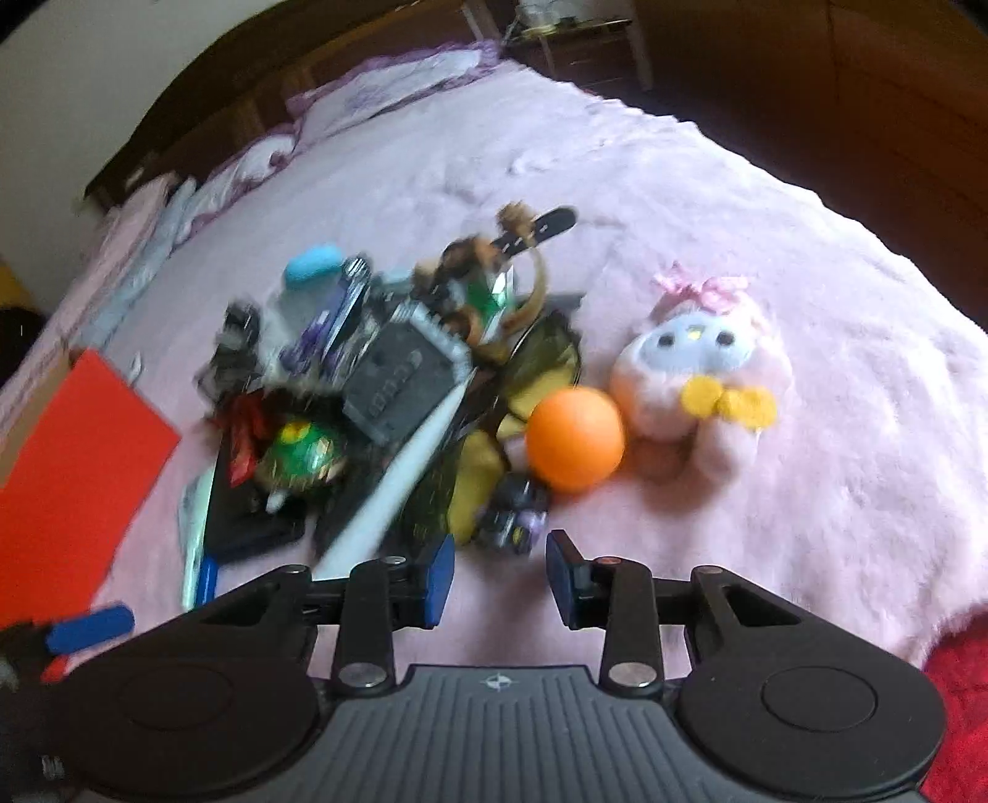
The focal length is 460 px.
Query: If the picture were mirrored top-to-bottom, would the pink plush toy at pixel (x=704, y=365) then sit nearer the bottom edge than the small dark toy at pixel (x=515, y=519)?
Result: Yes.
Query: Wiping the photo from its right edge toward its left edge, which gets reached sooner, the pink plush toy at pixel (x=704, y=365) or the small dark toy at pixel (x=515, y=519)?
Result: The pink plush toy.
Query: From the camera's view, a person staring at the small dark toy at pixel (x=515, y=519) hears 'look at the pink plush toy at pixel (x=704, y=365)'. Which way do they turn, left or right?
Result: Right.
